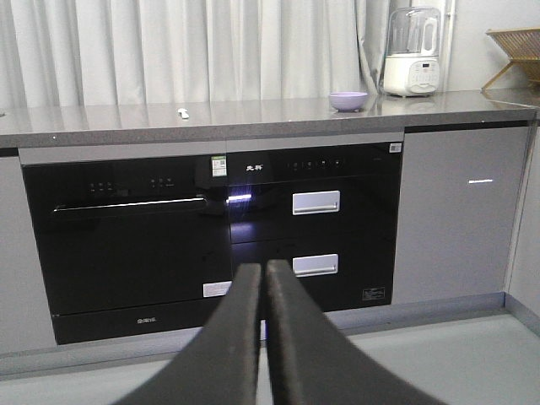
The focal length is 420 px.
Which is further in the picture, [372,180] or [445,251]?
[445,251]

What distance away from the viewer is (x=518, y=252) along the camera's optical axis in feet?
5.089

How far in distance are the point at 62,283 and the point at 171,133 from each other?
0.580 metres

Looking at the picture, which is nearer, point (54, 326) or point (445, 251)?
point (54, 326)

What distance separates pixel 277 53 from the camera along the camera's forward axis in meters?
1.818

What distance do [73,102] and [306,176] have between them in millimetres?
1081

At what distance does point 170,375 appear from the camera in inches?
2.63

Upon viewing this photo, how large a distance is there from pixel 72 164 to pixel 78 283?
1.252 ft

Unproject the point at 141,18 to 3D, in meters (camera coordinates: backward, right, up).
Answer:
(-1.699, -0.482, 0.669)

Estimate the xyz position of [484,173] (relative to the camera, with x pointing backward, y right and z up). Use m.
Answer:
(-1.456, 0.771, 0.040)

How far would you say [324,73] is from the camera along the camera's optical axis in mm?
1899

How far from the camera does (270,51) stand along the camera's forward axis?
1812 millimetres

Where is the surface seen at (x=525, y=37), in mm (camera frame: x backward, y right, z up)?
(-1749, 1096, 612)

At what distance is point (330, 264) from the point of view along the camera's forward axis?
147.3 cm

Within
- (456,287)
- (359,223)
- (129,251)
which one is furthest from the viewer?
(456,287)

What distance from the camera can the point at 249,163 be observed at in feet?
4.292

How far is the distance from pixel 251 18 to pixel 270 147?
0.754m

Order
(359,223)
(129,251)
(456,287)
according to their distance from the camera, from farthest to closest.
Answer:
(456,287) → (359,223) → (129,251)

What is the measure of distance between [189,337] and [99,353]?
0.303 metres

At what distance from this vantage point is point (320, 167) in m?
1.354

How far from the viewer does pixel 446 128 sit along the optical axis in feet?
4.537

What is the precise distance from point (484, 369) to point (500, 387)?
0.084 metres

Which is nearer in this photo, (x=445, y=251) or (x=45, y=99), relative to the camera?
(x=445, y=251)
